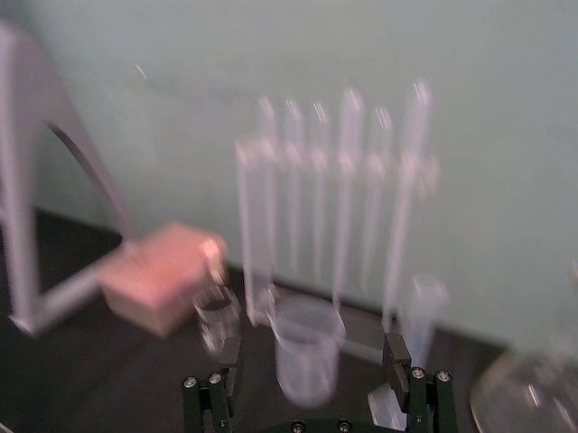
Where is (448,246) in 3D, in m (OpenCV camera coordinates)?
(0.265, 0.042, 0.602)

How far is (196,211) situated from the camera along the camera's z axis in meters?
0.826

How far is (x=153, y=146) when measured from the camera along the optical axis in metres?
0.793

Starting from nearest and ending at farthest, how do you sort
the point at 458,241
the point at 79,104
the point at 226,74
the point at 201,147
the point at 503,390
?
the point at 503,390 → the point at 458,241 → the point at 226,74 → the point at 201,147 → the point at 79,104

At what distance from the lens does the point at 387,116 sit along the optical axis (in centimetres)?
54.5

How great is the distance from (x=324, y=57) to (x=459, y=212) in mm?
325

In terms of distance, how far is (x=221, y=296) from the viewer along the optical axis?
0.345 m

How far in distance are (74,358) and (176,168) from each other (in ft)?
1.722

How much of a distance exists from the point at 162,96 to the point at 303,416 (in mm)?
660

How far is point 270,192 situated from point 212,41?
16.15 inches

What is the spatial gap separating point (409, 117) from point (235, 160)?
1.121 ft

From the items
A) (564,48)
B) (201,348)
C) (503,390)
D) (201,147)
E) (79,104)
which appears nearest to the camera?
(503,390)

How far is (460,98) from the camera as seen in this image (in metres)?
0.498

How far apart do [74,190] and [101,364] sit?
2.791 ft

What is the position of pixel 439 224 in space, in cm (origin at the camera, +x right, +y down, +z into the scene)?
(24.5, 0.3, 59.1)

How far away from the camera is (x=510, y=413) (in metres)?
0.261

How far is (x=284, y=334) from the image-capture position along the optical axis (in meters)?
0.289

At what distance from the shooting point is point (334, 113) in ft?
1.910

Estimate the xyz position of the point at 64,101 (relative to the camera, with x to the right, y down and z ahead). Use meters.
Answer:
(-0.220, -0.117, 0.339)

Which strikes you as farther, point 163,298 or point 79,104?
point 79,104

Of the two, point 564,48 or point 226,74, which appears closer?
point 564,48

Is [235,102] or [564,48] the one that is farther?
[235,102]

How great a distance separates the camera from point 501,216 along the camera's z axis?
54.5 centimetres
